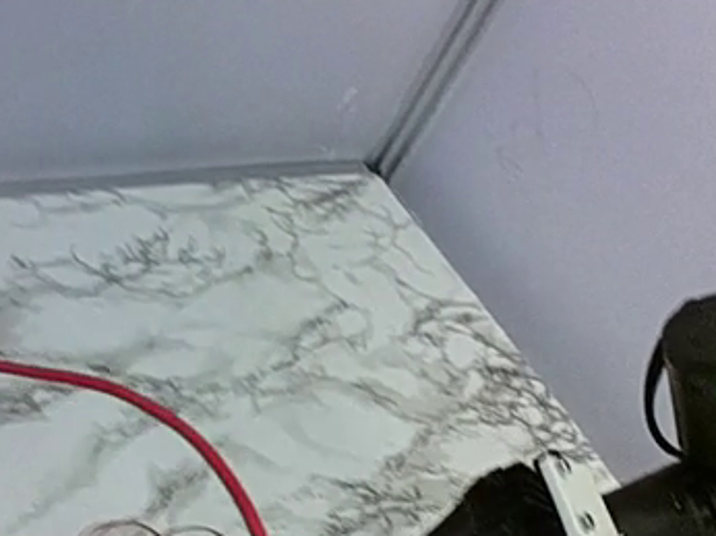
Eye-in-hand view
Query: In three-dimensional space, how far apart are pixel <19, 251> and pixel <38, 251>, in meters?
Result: The distance of pixel <19, 251> from pixel <38, 251> is about 0.016 m.
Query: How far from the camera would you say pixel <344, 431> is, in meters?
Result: The camera sees pixel <344, 431> at a depth of 0.553 m.
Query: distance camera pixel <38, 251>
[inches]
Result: The z-distance from the camera to pixel <38, 251> is 21.0 in.
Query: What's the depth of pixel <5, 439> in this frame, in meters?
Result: The camera is separated from pixel <5, 439> by 0.410 m.
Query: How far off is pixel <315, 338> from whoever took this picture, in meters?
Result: The camera is separated from pixel <315, 338> by 0.613 m.
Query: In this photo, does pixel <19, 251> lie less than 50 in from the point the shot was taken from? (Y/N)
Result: Y
